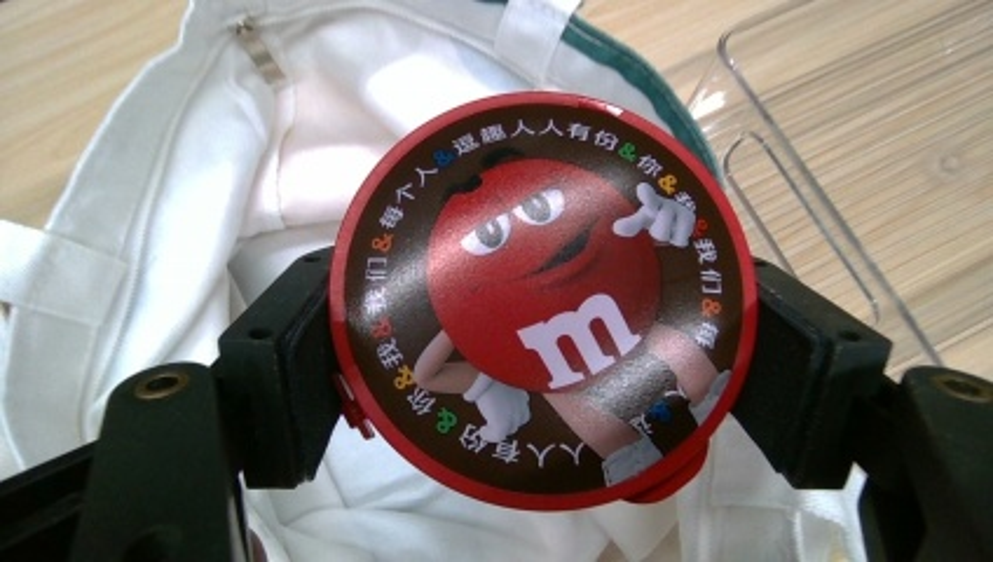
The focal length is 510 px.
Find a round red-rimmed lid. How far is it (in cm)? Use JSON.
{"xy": [542, 275], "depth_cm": 8.4}
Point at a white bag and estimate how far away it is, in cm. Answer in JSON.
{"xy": [249, 129], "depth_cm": 21.4}
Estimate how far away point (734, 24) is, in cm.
28.3
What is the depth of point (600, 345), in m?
0.082
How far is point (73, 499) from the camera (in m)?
0.062
